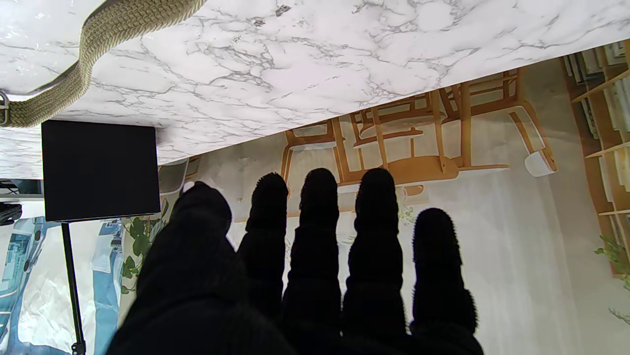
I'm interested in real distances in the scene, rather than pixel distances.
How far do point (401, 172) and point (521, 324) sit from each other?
36.5 cm

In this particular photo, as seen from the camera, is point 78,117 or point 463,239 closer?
point 78,117

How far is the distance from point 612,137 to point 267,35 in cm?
67.2

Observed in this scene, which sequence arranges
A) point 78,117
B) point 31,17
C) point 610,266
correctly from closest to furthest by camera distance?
1. point 31,17
2. point 78,117
3. point 610,266

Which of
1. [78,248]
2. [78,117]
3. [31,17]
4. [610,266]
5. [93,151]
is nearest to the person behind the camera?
[31,17]

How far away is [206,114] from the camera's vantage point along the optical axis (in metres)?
0.421

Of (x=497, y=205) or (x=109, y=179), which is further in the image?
(x=497, y=205)

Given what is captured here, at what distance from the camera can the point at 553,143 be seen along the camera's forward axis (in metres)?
0.530

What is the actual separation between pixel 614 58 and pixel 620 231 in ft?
1.085

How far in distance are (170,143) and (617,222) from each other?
877 millimetres

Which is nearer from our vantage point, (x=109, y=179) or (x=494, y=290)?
(x=109, y=179)

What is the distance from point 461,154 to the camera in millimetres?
578

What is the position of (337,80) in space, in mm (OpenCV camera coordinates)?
(38, -142, 354)

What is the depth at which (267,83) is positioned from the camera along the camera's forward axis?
0.344 metres

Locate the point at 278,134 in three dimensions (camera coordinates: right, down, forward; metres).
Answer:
(-0.084, -0.146, 0.728)

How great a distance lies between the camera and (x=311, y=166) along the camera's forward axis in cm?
68.5

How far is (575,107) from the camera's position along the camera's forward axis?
52.4 centimetres

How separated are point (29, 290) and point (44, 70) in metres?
2.583

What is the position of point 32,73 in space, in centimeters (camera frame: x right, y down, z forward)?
(-28.0, -11.6, 26.7)

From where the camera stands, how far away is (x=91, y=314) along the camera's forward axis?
1634 millimetres

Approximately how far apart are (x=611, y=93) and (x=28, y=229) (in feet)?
10.704

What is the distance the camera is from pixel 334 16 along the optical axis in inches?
9.10

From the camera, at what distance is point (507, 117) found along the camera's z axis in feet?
1.829
